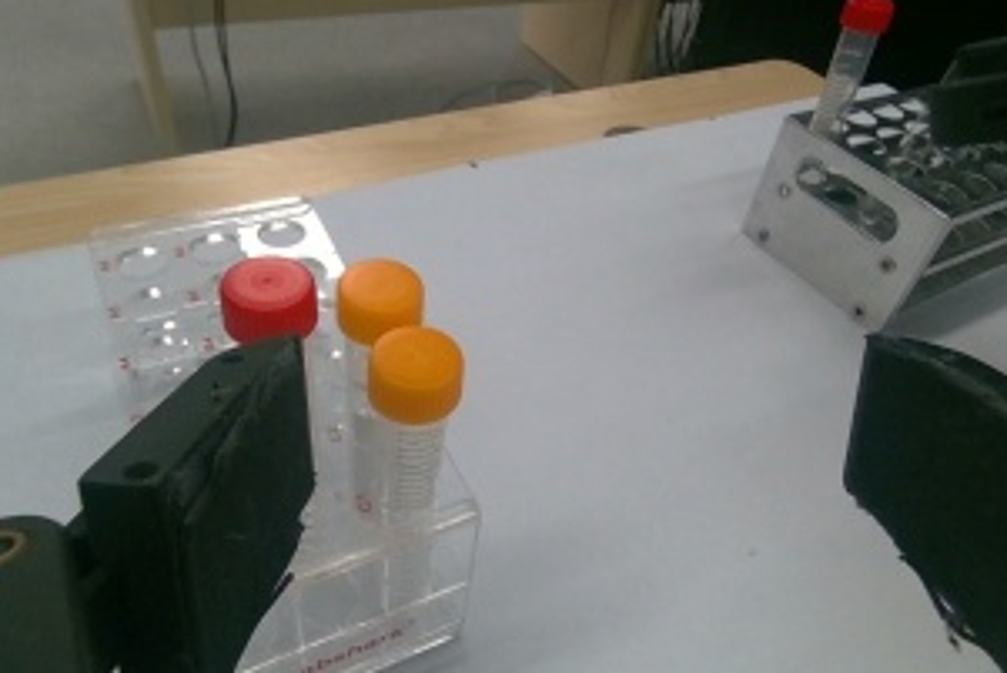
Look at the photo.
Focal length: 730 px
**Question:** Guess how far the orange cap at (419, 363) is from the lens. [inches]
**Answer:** Approximately 6.1 inches.

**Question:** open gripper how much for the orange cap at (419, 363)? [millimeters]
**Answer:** Approximately 20 millimeters.

